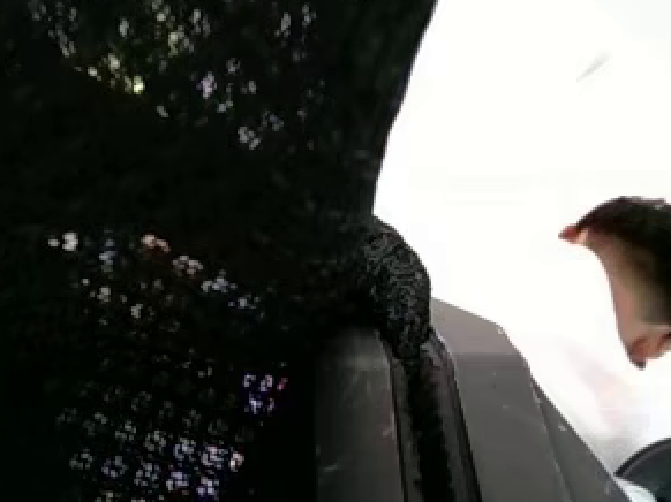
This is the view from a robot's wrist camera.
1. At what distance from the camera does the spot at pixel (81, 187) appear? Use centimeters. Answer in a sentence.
The spot at pixel (81, 187) sits about 7.8 centimeters away.
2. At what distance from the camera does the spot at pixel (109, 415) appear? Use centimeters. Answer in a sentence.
The spot at pixel (109, 415) sits about 9.2 centimeters away.
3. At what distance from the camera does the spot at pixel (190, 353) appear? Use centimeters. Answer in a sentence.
The spot at pixel (190, 353) sits about 9.1 centimeters away.
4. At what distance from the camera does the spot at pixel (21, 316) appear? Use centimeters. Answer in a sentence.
The spot at pixel (21, 316) sits about 8.5 centimeters away.
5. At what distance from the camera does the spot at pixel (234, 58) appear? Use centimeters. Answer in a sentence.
The spot at pixel (234, 58) sits about 7.3 centimeters away.
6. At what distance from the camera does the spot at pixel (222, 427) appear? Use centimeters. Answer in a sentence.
The spot at pixel (222, 427) sits about 9.5 centimeters away.
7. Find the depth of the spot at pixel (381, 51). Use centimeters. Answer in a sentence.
I'd estimate 7.4 centimeters.
